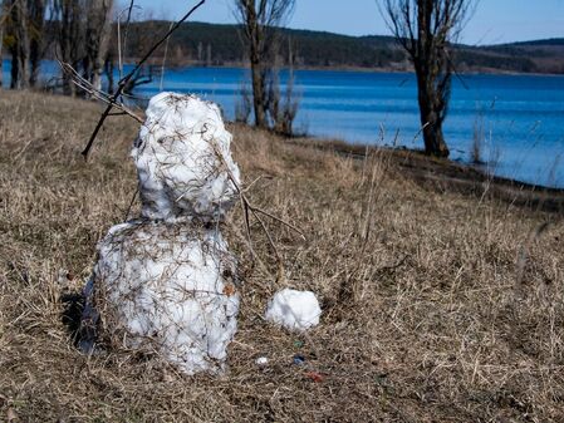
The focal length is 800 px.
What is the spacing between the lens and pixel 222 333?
346 cm

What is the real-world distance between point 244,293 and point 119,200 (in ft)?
7.30

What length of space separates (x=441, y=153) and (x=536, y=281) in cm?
1236

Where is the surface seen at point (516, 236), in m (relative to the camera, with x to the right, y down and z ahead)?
(1.80, 0.19, 6.09)

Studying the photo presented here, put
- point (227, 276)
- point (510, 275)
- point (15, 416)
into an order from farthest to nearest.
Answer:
point (510, 275) → point (227, 276) → point (15, 416)

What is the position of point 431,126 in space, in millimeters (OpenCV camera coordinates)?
(3231, -1846, 17213)

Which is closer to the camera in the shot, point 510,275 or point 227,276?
point 227,276

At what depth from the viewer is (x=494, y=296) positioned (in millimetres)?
4710

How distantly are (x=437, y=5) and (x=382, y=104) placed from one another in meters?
27.4

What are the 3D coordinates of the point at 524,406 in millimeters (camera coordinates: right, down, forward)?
(1035, 832, 3389)

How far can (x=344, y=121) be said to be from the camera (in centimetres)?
3006

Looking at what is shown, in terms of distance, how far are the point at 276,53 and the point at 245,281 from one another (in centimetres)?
1738

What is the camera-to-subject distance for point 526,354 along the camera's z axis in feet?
12.9

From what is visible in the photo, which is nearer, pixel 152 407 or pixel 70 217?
pixel 152 407

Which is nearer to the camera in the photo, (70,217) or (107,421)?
(107,421)

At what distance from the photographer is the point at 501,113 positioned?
3538 centimetres

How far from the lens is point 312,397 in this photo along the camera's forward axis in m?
3.33

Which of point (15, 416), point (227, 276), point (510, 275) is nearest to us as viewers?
point (15, 416)

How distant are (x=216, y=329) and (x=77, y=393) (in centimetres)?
62

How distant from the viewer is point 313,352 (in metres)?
3.79

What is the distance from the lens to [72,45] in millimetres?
31197

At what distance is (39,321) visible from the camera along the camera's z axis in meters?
3.80

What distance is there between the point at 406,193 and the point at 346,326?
5.40 metres
